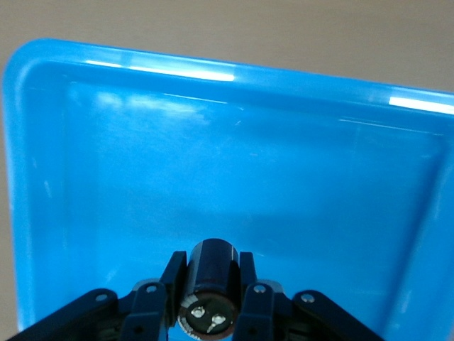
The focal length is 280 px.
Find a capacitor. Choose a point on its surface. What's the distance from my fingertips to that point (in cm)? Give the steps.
Where the fingertips would meet: at (211, 277), depth ≈ 16.4 cm
Capacitor: at (211, 293), depth ≈ 11.6 cm
Forward = object depth − fingertip depth = 11.6 − 16.4 = -4.8 cm
Right of the fingertips ≈ 0.3 cm
Down from the fingertips ≈ -1.2 cm
Straight-line distance = √(forward² + right² + down²) = √((-4.8)² + 0.3² + (-1.2)²) = 5.0 cm
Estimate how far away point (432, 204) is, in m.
0.200
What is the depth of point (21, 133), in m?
0.190
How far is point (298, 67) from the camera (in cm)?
19.0
